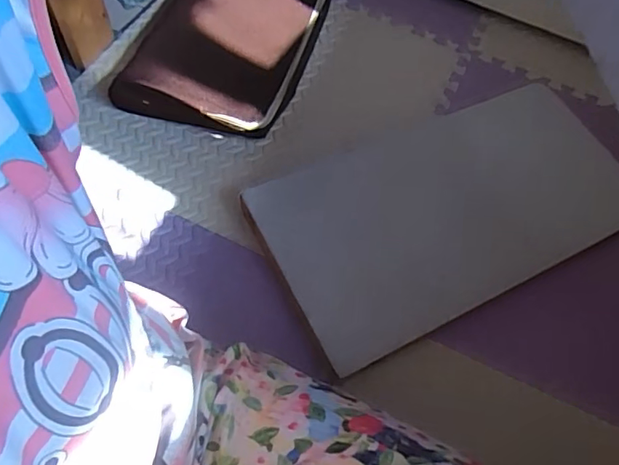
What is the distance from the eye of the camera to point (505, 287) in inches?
28.57

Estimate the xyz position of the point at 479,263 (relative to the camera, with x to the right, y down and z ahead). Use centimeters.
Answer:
(23.7, 4.3, 73.4)

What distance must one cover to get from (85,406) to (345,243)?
0.500 metres

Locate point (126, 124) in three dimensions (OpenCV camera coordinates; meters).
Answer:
(-0.293, -0.173, 0.835)

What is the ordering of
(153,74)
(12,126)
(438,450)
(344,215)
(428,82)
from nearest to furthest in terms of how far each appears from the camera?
1. (12,126)
2. (438,450)
3. (344,215)
4. (153,74)
5. (428,82)

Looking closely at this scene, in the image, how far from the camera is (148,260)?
73.4 cm

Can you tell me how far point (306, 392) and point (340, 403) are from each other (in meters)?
0.034

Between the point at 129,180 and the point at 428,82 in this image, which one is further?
the point at 428,82

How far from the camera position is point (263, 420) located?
48.8cm

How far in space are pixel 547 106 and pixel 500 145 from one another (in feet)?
0.423

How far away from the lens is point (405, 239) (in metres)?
0.756

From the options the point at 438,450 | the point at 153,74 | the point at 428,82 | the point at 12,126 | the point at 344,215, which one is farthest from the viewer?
the point at 428,82

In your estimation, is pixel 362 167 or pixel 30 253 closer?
pixel 30 253

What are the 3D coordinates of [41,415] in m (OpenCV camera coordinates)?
(-0.130, 0.089, 0.254)

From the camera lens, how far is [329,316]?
687 millimetres

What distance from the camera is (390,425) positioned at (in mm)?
483

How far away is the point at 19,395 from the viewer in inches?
9.37

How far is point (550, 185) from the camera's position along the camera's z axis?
0.791 metres

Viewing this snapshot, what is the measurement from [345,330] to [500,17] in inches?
28.71

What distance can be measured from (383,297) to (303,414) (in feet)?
0.834

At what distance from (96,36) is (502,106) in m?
0.675

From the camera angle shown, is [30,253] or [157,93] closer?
[30,253]

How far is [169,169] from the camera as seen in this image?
80.2 centimetres
